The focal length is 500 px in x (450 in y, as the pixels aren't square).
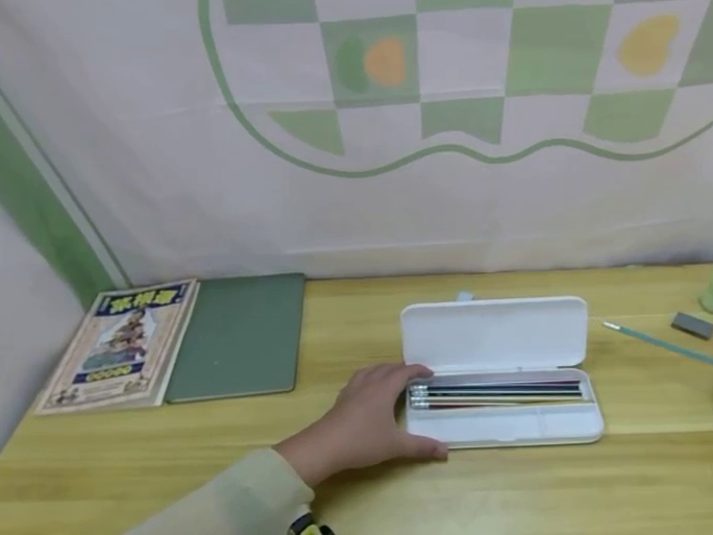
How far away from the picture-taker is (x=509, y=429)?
1.616 ft

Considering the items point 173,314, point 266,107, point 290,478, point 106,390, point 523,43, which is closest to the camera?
point 290,478

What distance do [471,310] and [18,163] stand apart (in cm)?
53.7

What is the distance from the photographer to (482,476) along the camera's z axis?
1.532 feet

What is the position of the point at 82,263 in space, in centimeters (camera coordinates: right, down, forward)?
(-35.3, -0.4, 70.4)

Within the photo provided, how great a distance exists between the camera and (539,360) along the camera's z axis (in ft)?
1.741

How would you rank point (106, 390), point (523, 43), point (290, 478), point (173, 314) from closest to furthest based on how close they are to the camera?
point (290, 478) < point (523, 43) < point (106, 390) < point (173, 314)

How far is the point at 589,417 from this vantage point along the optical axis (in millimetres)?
483

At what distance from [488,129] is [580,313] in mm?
240

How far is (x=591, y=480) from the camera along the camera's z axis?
1.458 ft

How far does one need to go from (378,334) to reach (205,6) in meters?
0.409

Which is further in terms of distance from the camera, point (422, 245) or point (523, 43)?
point (422, 245)

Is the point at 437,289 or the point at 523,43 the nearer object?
the point at 523,43

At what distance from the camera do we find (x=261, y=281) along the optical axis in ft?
2.407

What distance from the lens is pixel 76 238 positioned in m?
0.687

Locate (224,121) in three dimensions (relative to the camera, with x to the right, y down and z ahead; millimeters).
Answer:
(-130, -162, 532)

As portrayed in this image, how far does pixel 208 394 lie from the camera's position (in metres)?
0.597

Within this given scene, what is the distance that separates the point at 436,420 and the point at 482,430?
4.9 cm

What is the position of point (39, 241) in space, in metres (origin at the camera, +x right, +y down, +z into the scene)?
(-0.375, -0.033, 0.654)

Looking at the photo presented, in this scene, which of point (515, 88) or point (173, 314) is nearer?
point (515, 88)

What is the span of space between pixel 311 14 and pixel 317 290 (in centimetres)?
38.2

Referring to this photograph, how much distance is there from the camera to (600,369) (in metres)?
0.540

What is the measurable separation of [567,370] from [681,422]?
0.127m
